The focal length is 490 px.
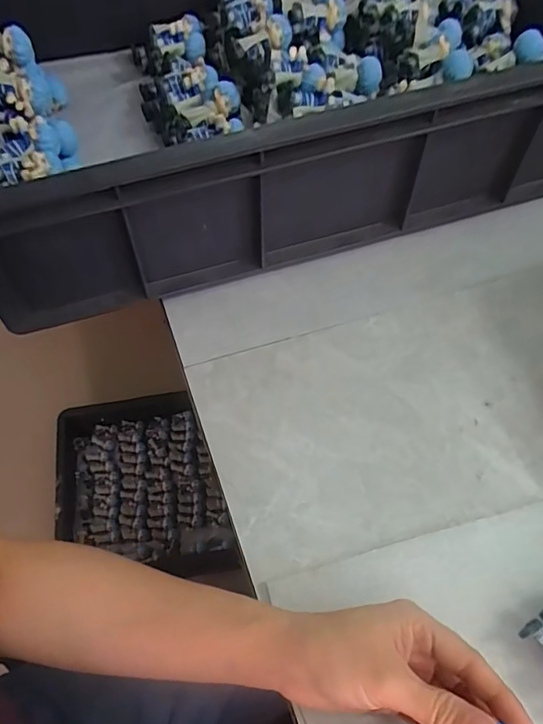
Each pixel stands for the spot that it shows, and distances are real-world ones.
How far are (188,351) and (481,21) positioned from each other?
1.503 ft

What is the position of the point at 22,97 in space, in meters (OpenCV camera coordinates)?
(-0.241, -0.240, 0.528)

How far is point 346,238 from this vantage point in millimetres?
489

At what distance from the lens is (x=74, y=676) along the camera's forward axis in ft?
1.25

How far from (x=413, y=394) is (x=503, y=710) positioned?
0.758 ft

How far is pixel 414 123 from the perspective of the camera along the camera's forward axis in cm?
41.2

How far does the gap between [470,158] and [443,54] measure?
13.6 cm

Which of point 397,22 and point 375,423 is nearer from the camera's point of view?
point 375,423

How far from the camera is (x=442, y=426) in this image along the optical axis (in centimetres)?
37.7

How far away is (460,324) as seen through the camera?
0.44m

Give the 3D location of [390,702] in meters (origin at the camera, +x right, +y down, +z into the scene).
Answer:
(0.057, 0.162, 0.207)

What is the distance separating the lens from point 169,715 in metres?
0.39

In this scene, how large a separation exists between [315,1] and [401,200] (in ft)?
0.86

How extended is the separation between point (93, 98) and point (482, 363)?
0.54m

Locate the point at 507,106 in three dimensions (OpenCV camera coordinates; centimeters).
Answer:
(17.8, -18.3, 43.7)

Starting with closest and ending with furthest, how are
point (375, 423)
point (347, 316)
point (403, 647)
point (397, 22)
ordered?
point (403, 647)
point (375, 423)
point (347, 316)
point (397, 22)

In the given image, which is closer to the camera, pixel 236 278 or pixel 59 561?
pixel 59 561

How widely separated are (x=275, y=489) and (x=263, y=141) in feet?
0.78

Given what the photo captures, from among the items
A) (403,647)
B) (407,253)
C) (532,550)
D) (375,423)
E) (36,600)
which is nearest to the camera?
(403,647)

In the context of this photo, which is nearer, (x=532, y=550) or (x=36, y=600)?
(x=36, y=600)

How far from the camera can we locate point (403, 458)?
360mm

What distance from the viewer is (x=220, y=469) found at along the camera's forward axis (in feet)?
1.15

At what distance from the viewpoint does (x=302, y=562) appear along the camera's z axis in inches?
12.14
